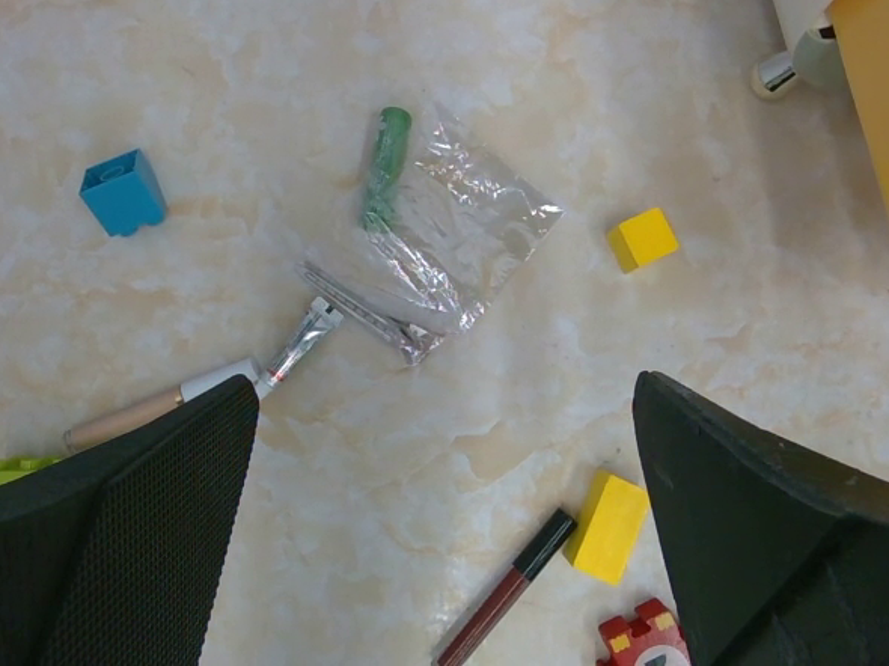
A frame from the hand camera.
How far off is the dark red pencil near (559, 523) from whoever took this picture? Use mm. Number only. 336
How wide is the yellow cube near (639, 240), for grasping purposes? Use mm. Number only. 31
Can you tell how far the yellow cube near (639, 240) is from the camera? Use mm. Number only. 343
